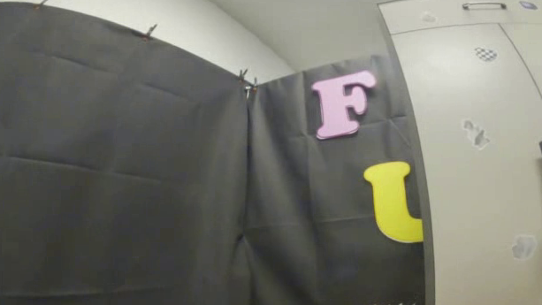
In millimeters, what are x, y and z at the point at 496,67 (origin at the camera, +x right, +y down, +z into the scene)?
(414, -221, 401)

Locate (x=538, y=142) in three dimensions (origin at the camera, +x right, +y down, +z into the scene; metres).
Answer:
(0.441, -0.053, 0.320)

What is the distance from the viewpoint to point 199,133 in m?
1.116

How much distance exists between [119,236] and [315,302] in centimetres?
77.3

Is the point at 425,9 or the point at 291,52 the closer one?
the point at 425,9

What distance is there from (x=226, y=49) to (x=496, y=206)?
216.0 centimetres

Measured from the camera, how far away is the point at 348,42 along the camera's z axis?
8.491ft

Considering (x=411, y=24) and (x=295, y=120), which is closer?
(x=411, y=24)

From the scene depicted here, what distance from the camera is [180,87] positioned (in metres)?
1.105

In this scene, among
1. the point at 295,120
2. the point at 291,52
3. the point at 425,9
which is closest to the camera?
the point at 425,9

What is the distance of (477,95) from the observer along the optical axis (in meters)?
0.412

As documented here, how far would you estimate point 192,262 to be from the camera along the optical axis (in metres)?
0.869

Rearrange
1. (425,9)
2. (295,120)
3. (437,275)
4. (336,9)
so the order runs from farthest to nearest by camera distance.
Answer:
(336,9) > (295,120) > (425,9) > (437,275)

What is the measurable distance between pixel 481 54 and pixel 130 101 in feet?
3.276

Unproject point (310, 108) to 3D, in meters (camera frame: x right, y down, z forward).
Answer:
(0.173, -0.231, 1.264)

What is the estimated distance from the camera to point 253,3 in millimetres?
2184

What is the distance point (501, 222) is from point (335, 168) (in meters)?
0.780

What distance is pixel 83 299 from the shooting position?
550 millimetres

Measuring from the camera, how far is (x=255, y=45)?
2.499 metres

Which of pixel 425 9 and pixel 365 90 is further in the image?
pixel 365 90

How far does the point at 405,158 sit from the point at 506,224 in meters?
0.688

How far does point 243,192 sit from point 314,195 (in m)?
0.310

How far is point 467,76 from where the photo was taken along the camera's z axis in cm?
43.3
